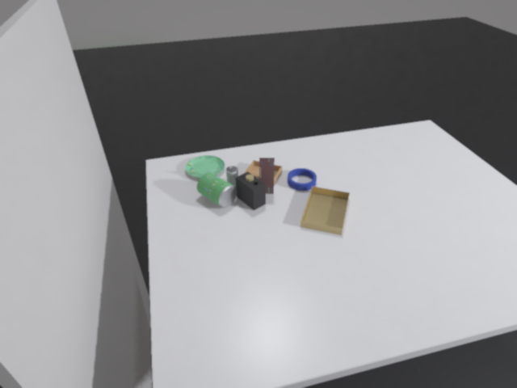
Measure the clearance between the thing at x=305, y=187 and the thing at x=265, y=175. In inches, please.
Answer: 1.9 in.
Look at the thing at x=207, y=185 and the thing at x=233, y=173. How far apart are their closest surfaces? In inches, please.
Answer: 0.9 in.
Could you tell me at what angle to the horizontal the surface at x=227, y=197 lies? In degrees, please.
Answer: 90 deg.
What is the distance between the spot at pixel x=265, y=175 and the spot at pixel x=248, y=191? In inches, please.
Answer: 3.2 in.
